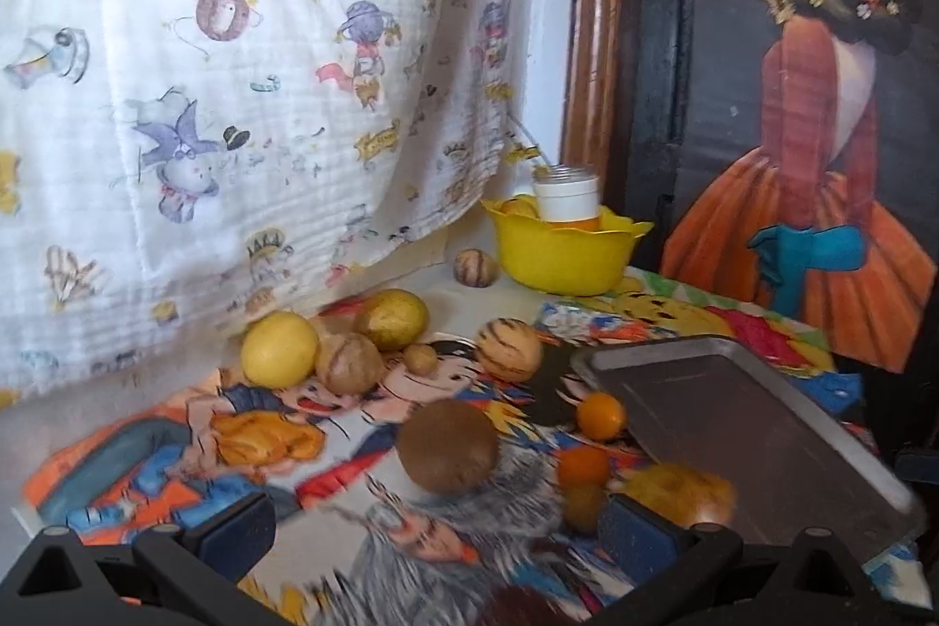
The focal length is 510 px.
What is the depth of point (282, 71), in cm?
26.0
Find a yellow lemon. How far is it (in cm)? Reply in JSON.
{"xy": [281, 350], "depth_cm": 34.9}
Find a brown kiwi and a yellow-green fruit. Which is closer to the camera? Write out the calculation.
Brown kiwi: at (448, 445), depth ~ 26.5 cm
Yellow-green fruit: at (392, 319), depth ~ 42.1 cm
Compare the depths: 26.5 < 42.1
Closer: brown kiwi
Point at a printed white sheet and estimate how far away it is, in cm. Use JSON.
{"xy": [194, 105], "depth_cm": 22.1}
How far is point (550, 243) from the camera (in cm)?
55.8
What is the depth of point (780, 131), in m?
0.69
